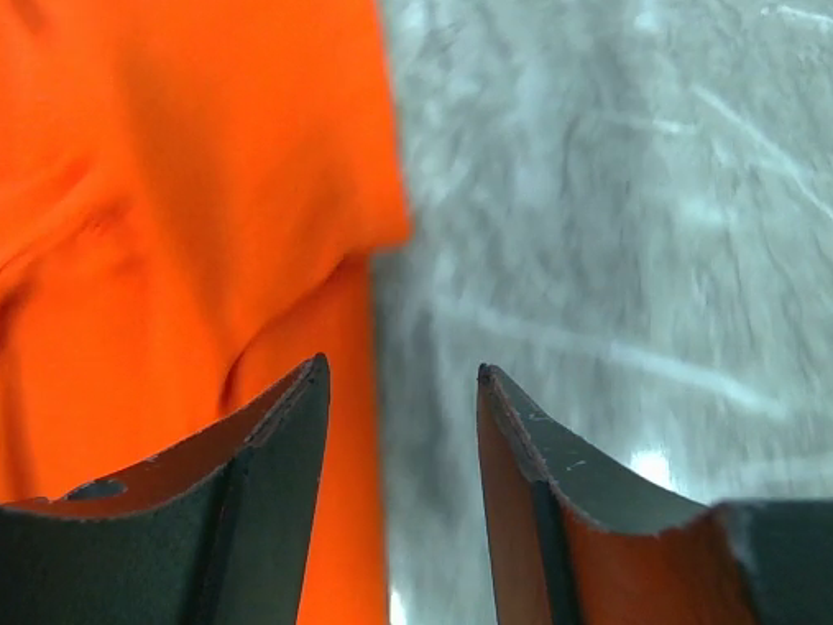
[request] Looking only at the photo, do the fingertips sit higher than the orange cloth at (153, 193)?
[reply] Nope.
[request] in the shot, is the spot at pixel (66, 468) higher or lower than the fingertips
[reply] In the shot, the spot at pixel (66, 468) appears lower than the fingertips.
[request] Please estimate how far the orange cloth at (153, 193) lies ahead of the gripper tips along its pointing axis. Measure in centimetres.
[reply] Estimated 7.3 cm.
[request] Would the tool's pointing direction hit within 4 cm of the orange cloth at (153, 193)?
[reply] Nope.
